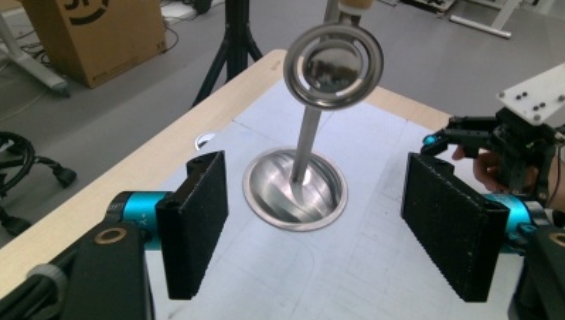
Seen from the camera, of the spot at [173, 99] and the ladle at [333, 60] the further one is the spot at [173, 99].
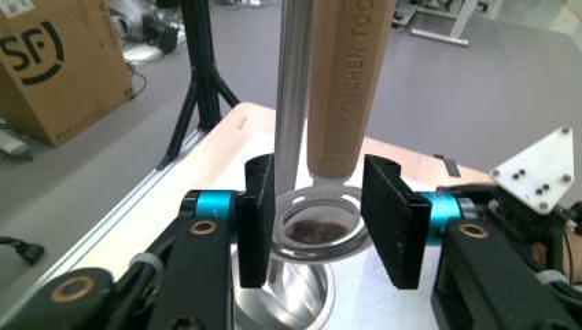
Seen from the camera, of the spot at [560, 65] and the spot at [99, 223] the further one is the spot at [560, 65].
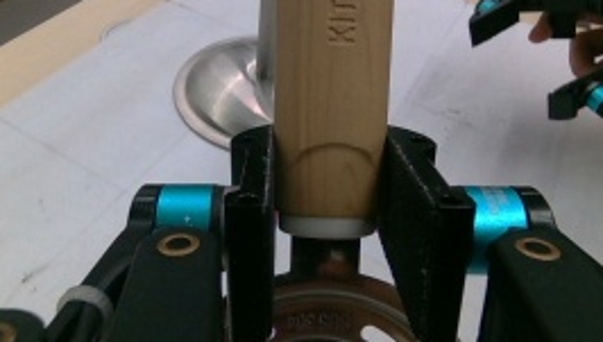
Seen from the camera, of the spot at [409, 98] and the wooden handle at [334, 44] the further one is the spot at [409, 98].
